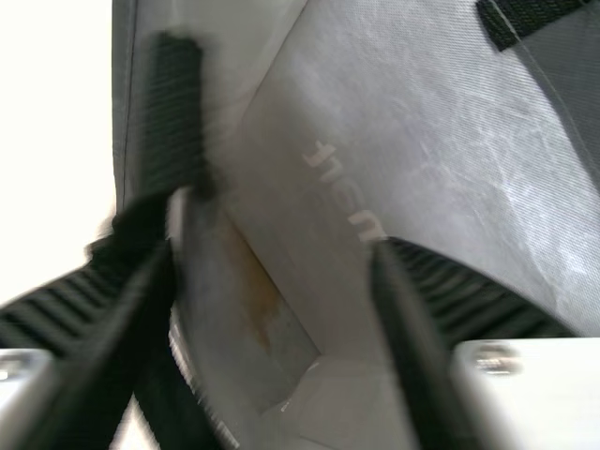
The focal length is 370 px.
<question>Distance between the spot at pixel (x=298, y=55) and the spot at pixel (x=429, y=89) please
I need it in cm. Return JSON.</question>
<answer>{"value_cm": 10.7}</answer>
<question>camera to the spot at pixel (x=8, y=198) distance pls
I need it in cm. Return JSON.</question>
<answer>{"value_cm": 37.7}</answer>
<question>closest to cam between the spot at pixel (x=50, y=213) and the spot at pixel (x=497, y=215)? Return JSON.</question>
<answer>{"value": "spot at pixel (x=497, y=215)"}</answer>
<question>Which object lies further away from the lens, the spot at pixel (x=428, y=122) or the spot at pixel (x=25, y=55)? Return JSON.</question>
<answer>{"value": "spot at pixel (x=25, y=55)"}</answer>
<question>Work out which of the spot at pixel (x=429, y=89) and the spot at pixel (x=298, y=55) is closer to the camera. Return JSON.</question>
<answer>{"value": "spot at pixel (x=429, y=89)"}</answer>
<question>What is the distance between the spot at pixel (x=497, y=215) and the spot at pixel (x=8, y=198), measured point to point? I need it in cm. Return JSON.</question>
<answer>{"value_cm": 45.0}</answer>
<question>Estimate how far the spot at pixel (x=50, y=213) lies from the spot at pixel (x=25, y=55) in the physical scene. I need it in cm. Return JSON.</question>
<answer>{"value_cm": 19.4}</answer>
